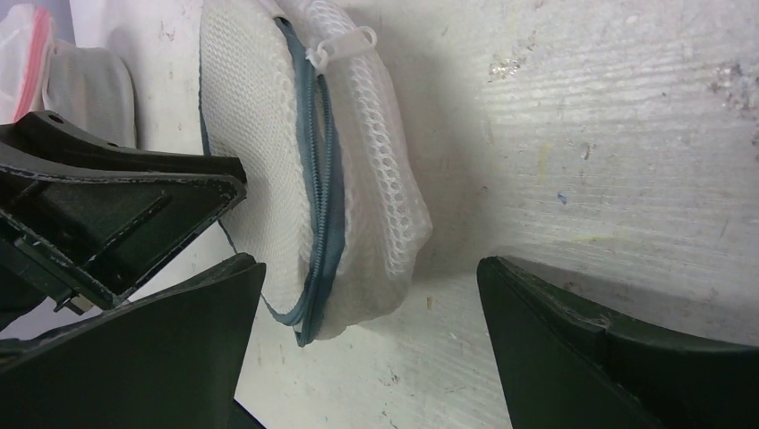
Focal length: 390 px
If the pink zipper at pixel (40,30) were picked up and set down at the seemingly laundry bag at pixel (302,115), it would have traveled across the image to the right.
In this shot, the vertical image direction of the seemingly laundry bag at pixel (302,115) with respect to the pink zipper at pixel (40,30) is down.
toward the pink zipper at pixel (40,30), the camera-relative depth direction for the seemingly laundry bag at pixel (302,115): farther
